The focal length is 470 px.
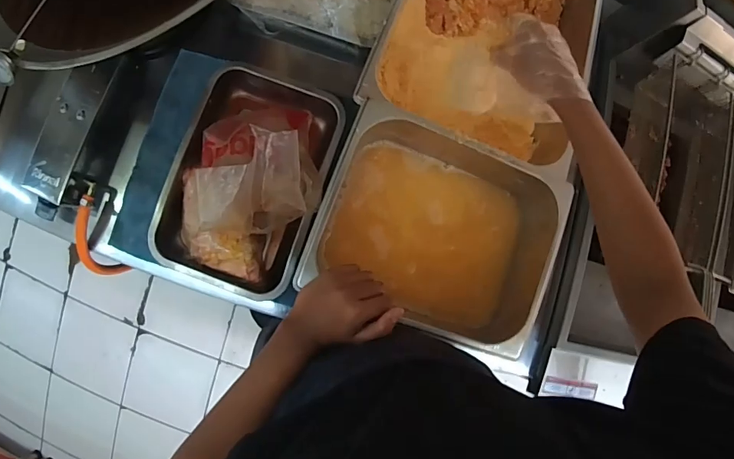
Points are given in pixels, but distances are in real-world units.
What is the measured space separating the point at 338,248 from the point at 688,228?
68.2 centimetres

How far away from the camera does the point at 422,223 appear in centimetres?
69.6

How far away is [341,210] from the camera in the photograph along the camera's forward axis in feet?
2.24

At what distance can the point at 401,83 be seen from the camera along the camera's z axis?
0.73 metres

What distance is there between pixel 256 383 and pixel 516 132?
22.43 inches

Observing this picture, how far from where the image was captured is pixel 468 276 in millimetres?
698

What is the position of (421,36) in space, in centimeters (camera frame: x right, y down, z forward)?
(8.7, -31.6, 72.3)

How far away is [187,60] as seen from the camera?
685 mm

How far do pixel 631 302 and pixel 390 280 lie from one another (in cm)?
34.1

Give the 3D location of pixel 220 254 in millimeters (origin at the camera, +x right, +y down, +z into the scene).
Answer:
(-206, 37, 639)

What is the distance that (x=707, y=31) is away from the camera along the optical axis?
687 mm

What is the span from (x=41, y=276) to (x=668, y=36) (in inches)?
75.37

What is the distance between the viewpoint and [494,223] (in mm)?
721

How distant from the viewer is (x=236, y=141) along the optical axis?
2.007 ft

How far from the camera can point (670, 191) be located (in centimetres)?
78.6

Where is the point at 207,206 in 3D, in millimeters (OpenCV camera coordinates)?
(-200, -27, 568)

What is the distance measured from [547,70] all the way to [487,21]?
329 mm
